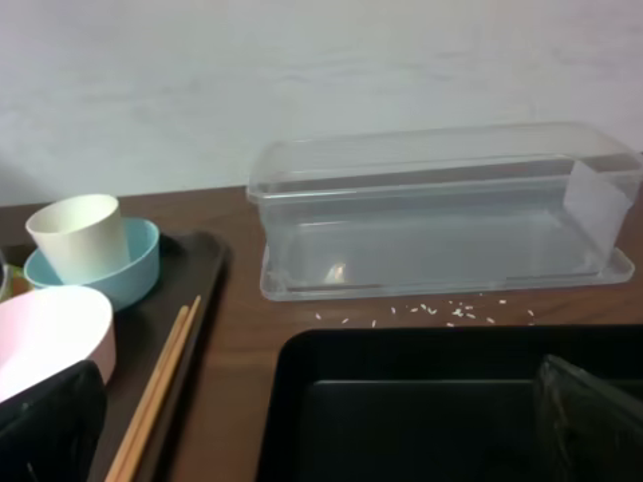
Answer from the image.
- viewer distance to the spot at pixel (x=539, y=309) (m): 0.36
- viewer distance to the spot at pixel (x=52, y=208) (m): 0.38
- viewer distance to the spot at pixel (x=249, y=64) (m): 0.54
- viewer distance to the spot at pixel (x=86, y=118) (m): 0.57
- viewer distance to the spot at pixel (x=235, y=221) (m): 0.53
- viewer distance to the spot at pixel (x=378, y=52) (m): 0.53
